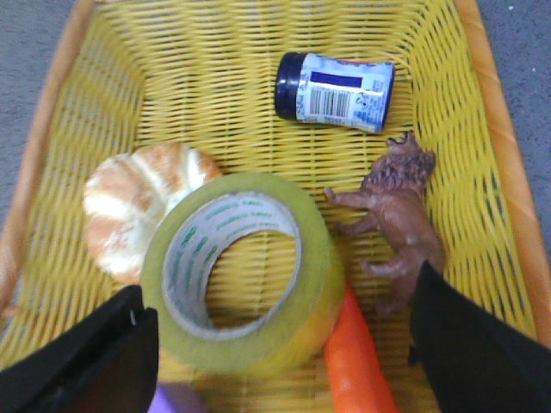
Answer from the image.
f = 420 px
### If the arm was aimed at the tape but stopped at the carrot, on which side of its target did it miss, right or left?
Right.

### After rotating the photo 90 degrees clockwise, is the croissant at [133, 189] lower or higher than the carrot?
Higher.

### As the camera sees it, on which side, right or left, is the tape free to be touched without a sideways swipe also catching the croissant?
Right.

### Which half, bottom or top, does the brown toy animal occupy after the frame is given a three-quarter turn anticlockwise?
Bottom.

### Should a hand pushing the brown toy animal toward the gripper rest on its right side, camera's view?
Yes.

